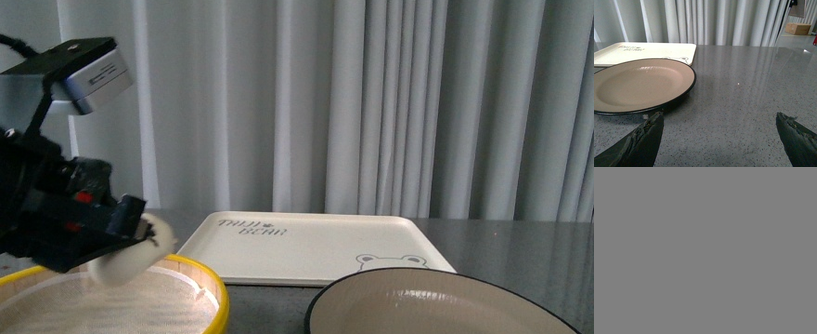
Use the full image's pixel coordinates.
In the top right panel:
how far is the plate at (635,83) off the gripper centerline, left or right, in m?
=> 0.171 metres left or so.
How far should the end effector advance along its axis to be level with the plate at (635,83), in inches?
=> Approximately 8.0 inches.
